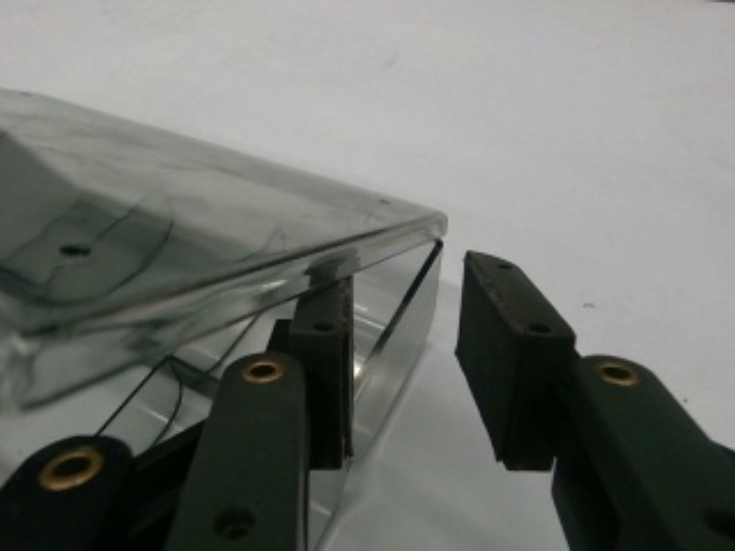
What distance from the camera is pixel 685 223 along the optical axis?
20.9 cm

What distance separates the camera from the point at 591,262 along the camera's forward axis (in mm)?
197

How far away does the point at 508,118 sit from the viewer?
10.42 inches

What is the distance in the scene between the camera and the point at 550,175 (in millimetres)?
233

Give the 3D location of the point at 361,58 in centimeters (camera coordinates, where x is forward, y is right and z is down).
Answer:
(31.7, -0.4, -13.8)

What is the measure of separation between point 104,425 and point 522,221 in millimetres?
176

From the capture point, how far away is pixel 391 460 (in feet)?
0.49

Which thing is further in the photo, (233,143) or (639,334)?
(233,143)

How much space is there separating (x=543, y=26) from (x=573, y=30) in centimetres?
2.0

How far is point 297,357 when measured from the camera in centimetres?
7.6

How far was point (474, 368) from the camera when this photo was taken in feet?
0.31

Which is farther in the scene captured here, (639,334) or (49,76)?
(49,76)

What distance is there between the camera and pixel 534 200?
0.728 feet

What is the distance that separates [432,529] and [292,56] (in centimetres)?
29.0

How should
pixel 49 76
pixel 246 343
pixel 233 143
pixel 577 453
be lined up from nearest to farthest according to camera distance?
pixel 577 453 → pixel 246 343 → pixel 233 143 → pixel 49 76

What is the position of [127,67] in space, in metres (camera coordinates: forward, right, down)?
(0.325, -0.158, -0.137)

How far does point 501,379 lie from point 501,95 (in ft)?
0.78
